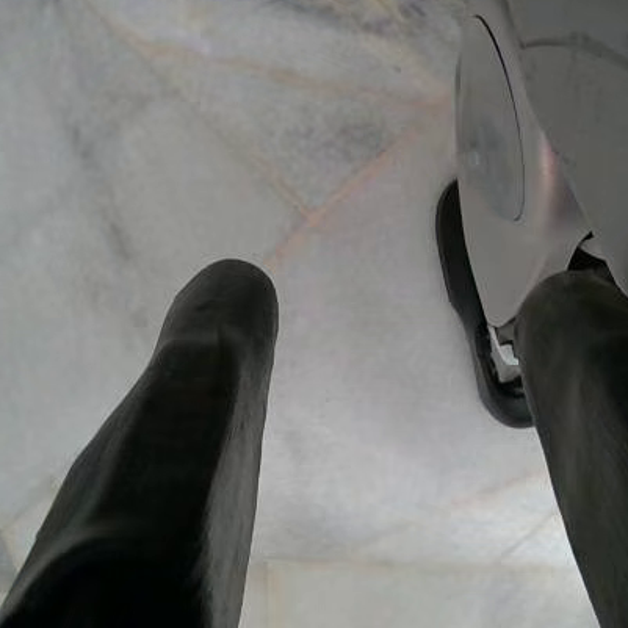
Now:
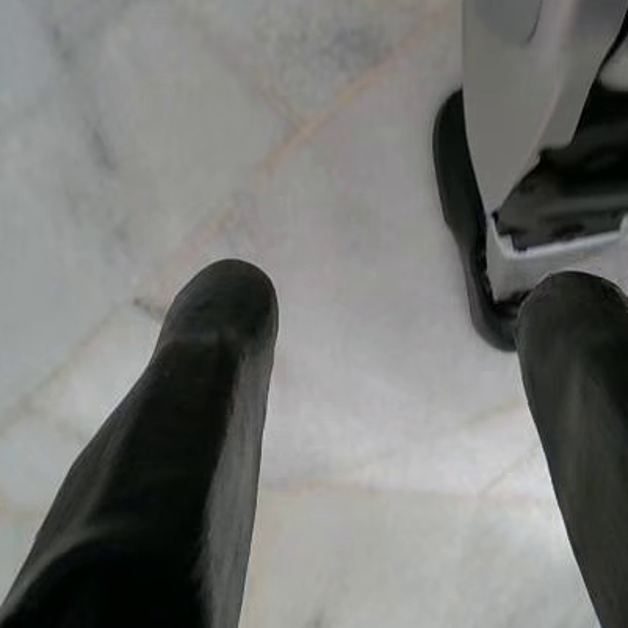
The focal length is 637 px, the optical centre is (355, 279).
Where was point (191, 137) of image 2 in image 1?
[205, 227]
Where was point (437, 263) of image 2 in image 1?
[443, 341]
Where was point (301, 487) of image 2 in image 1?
[318, 561]
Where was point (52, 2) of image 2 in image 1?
[72, 106]
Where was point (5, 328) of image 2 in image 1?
[29, 412]
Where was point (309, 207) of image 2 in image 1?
[318, 291]
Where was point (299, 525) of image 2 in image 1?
[317, 599]
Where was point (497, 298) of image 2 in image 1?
[502, 380]
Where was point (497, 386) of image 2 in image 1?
[506, 459]
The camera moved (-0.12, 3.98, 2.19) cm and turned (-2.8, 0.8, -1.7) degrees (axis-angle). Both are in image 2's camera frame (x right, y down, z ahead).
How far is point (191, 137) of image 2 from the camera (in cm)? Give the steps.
Same point in image 1: (205, 227)
Lens distortion: small
Corrected for the turn = (205, 227) rotated by (2.8, -0.8, 1.7) degrees = (197, 191)
Shift in y = 191 − 137 = 54 px
Pixels from centre = 191 − 279 = -88 px
Depth = (focal length × move down − pixels from centre × move ahead) ÷ shift = (637 × 3.98 − (-88) × 2.19) ÷ 54 = (2535.26 − (-192.72)) ÷ 54 = 2727.98 ÷ 54 = 50.5 cm
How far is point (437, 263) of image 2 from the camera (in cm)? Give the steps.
Same point in image 1: (443, 341)
Lens distortion: small
Corrected for the turn = (443, 341) rotated by (2.8, -0.8, 1.7) degrees = (432, 312)
Shift in y = 312 − 263 = 49 px
Pixels from centre = 312 − 279 = 33 px
Depth = (focal length × move down − pixels from centre × move ahead) ÷ shift = (637 × 3.98 − 33 × 2.19) ÷ 49 = (2535.26 − 72.27) ÷ 49 = 2462.99 ÷ 49 = 50.3 cm
